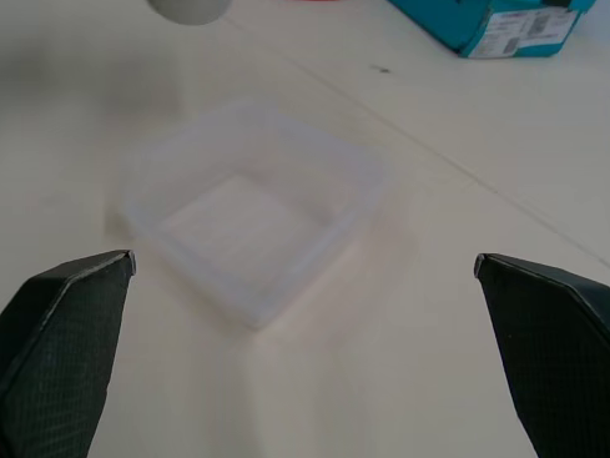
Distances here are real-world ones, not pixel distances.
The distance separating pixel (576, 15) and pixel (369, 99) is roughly 29.9cm.
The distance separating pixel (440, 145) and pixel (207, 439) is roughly 29.0cm.
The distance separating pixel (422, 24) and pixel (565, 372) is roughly 57.0cm.
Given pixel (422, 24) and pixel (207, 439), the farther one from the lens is pixel (422, 24).
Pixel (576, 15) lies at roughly 55.8cm from the camera.
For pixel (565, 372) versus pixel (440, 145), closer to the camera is pixel (565, 372).
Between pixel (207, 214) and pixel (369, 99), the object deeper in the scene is pixel (369, 99).
